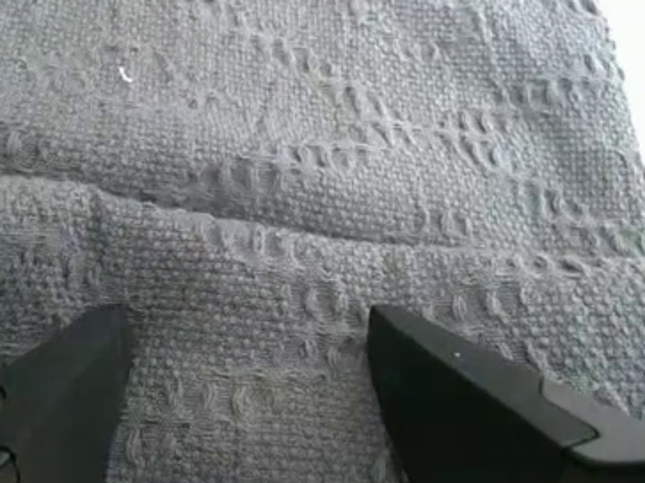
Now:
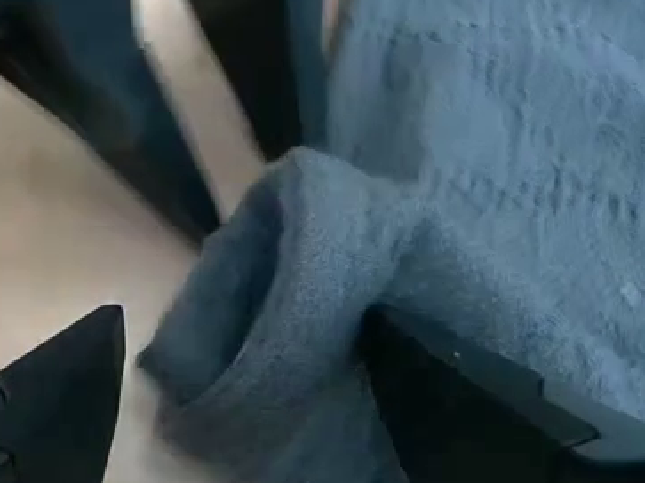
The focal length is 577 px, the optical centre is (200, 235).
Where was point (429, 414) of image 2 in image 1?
on the gripper
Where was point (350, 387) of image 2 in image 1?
moved
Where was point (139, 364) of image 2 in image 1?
out of view
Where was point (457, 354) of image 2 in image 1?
on the gripper
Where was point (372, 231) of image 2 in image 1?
out of view
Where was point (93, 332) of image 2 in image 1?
on the gripper
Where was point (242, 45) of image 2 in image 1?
out of view
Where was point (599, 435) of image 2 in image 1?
on the gripper
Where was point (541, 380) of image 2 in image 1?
on the gripper
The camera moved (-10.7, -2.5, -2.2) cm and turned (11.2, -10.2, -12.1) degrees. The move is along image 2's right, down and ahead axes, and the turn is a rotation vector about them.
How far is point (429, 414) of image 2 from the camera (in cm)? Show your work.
Same point in image 1: it moves with the camera, so can't triangulate
Depth ≈ 8.3 cm
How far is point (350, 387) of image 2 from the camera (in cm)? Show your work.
Same point in image 1: it moved, so can't triangulate
Depth ≈ 11.1 cm
